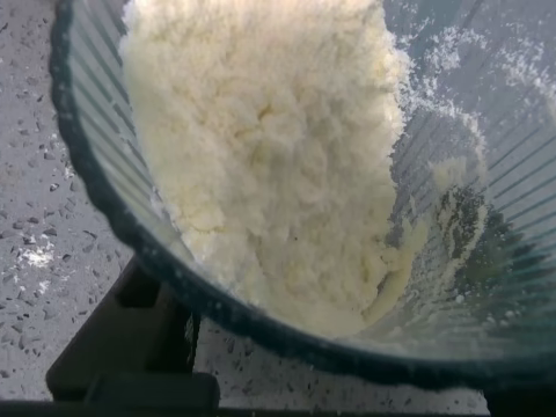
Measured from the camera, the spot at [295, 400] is 5.5 inches away.
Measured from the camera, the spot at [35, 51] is 5.8 inches away.
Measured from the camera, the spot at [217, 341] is 5.4 inches away.
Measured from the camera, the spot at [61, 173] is 5.5 inches away.
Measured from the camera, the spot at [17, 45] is 5.8 inches away.
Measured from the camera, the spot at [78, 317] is 5.2 inches away.
